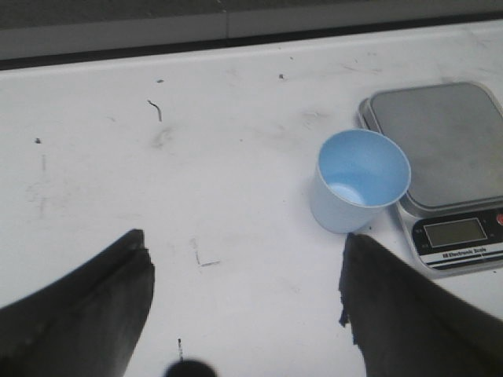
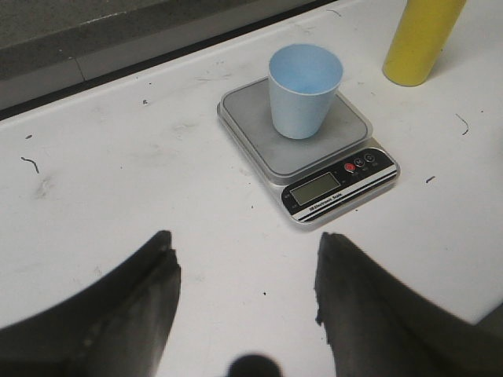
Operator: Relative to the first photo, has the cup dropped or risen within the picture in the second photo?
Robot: risen
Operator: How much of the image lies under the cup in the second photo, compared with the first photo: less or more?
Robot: more
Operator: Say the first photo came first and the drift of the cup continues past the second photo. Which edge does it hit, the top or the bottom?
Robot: the top
